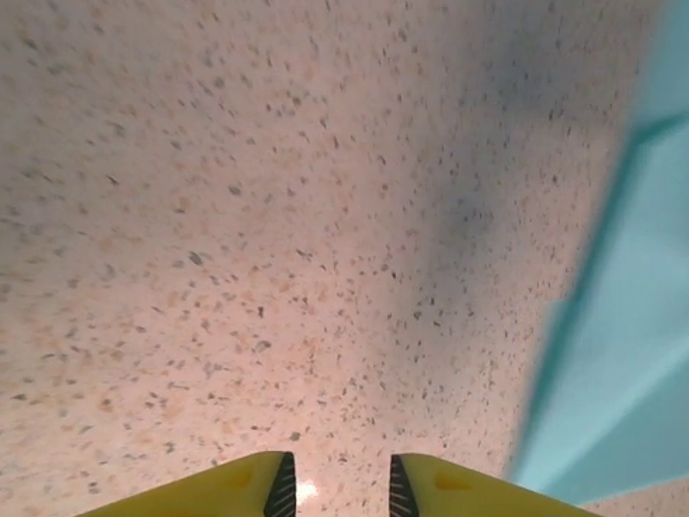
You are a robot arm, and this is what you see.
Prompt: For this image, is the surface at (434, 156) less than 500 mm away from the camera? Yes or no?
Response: Yes.

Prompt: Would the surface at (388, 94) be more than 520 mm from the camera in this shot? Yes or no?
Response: No.

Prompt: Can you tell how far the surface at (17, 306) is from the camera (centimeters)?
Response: 14.8 cm.

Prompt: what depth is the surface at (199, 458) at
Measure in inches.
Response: 7.0 in.

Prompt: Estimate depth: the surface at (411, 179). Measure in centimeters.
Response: 22.7 cm.

